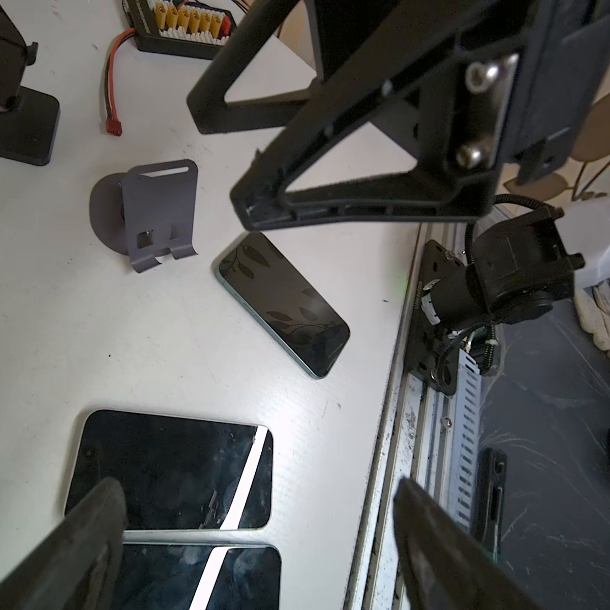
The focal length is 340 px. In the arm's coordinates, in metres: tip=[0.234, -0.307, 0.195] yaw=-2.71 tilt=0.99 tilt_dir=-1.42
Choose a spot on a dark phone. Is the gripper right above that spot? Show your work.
Dark phone: pixel (192, 468)
Where the gripper would land: (159, 494)
Gap right in the image ≈ 0.021 m
Gap up in the image ≈ 0.015 m
Image right, in the arm's axes = (cos(yaw), sin(yaw)) = (cos(-2.71), sin(-2.71)) = (-0.908, -0.418)
Image up, in the arm's axes = (-sin(yaw), cos(yaw)) = (0.418, -0.908)
Move = gap right × image right + gap up × image up = 0.021 × (-0.908, -0.418) + 0.015 × (0.418, -0.908) = (-0.013, -0.022) m
New position = tip + move = (0.234, -0.307) + (-0.013, -0.022) = (0.221, -0.329) m
Length of the move = √((-0.013)² + (-0.022)²) = 0.026 m
Lined up (within 0.02 m)? 0.026 ≥ 0.02, so no
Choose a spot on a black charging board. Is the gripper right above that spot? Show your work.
Black charging board: pixel (151, 43)
Where the gripper would land: (159, 494)
Gap right in the image ≈ -0.067 m
Gap up in the image ≈ 0.419 m
Image right, in the arm's axes = (cos(yaw), sin(yaw)) = (cos(-2.71), sin(-2.71)) = (-0.908, -0.418)
Image up, in the arm's axes = (-sin(yaw), cos(yaw)) = (0.418, -0.908)
Move = gap right × image right + gap up × image up = -0.067 × (-0.908, -0.418) + 0.419 × (0.418, -0.908) = (0.236, -0.352) m
New position = tip + move = (0.234, -0.307) + (0.236, -0.352) = (0.470, -0.659) m
Length of the move = √(0.236² + (-0.352)²) = 0.424 m
Lined up (within 0.02 m)? 0.424 ≥ 0.02, so no
